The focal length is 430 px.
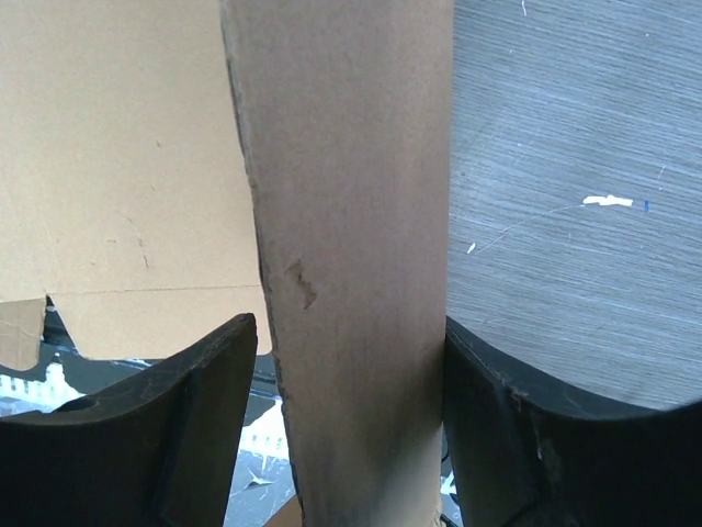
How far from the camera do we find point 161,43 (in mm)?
253

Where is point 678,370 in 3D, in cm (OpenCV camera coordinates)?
(26.0, 7.9, 33.2)

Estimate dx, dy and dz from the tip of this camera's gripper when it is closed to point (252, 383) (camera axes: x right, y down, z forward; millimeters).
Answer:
(-74, 77, 204)

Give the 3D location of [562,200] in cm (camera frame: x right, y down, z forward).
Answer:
(14.3, -4.5, 28.2)

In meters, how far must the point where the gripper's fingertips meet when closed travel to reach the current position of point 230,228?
0.175

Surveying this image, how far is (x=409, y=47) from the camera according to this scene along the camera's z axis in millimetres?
91

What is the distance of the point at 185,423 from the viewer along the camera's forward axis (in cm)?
8.7

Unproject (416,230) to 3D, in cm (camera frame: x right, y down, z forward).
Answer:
(1.7, -0.9, 10.6)

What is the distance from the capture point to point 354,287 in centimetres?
9.5

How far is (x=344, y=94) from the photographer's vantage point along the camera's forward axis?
8.3 centimetres

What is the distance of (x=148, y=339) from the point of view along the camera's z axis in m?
0.341

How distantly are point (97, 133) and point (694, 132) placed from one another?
37.5cm

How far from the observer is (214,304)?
326 mm

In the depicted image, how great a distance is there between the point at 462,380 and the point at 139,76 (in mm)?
263

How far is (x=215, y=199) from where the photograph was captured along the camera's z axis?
0.957 ft

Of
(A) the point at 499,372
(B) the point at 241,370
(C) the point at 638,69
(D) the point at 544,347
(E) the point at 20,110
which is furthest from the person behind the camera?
(D) the point at 544,347

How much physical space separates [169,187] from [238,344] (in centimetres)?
20.0

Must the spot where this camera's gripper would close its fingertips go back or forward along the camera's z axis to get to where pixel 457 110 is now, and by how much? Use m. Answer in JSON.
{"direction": "forward", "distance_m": 0.113}

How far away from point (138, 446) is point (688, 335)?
383 mm

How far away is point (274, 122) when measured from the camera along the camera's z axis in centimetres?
7.5

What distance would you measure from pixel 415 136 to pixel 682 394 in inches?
14.76

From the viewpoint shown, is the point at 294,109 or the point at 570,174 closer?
the point at 294,109

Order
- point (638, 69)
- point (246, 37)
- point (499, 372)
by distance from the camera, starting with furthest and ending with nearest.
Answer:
point (638, 69)
point (499, 372)
point (246, 37)

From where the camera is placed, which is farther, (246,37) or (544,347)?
(544,347)

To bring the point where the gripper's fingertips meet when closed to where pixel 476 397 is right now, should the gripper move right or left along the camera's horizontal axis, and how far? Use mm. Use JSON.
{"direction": "right", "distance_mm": 32}

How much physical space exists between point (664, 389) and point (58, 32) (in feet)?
1.620

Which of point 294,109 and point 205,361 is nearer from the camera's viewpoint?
point 294,109
